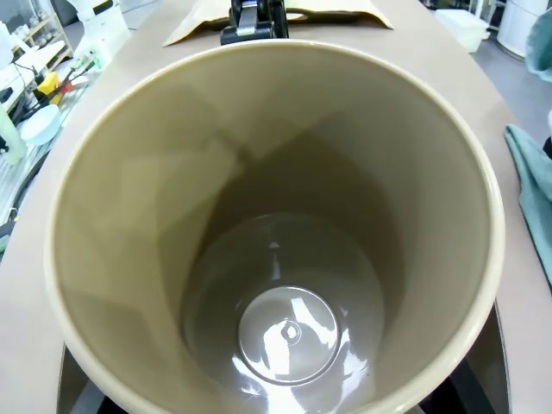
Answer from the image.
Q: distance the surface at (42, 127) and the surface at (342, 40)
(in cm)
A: It's about 63.5 cm.
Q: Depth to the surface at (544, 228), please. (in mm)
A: Approximately 205 mm.
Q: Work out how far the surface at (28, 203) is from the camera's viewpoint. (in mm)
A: The camera is 280 mm from the surface at (28, 203).
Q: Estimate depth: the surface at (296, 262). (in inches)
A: That's 6.1 in.
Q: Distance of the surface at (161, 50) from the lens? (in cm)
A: About 42.7 cm.
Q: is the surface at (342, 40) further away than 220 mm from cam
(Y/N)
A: Y
